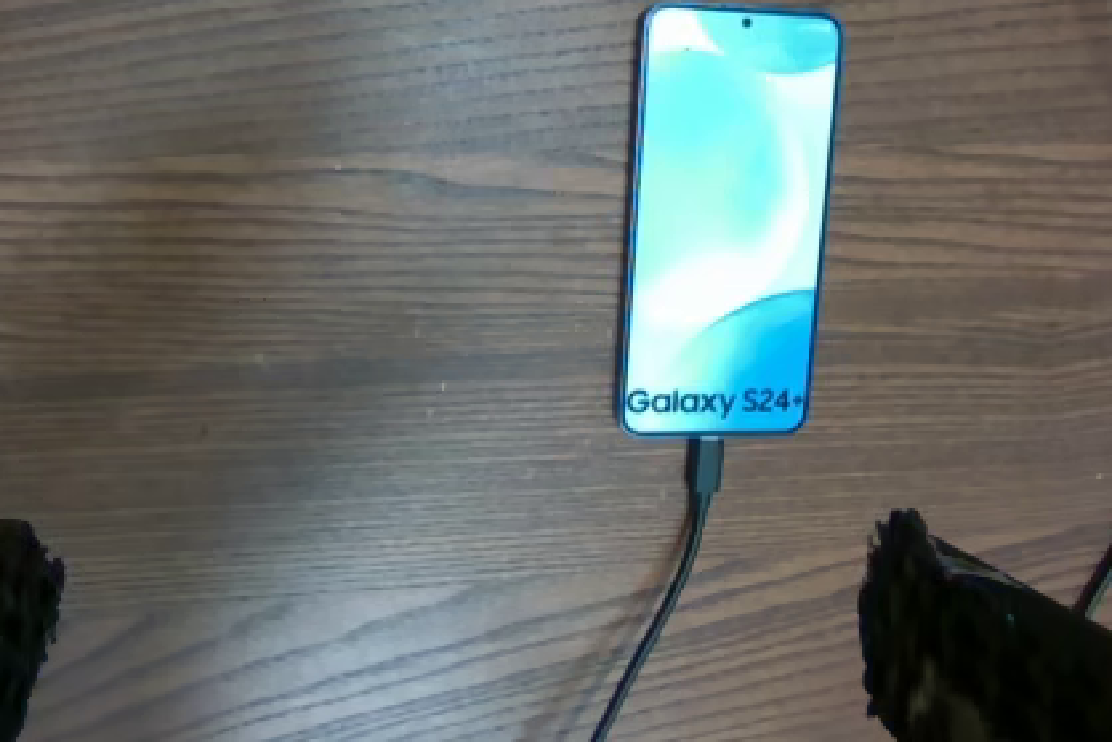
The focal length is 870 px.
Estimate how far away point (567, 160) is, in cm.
31.2
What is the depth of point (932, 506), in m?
0.357
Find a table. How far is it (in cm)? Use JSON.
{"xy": [230, 131], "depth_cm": 29.3}
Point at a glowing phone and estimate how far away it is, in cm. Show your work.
Position in the image: (730, 224)
Endpoints: (708, 435), (745, 9)
Span in pixels = √((745 − 708)² + (435 − 9)²) = 428 px
Physical span ≈ 15.7 cm
Distance from the camera = focal length × physical span ÷ span in pixels = 870 × 15.7 ÷ 428 = 31.9 cm
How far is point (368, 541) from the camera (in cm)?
32.2
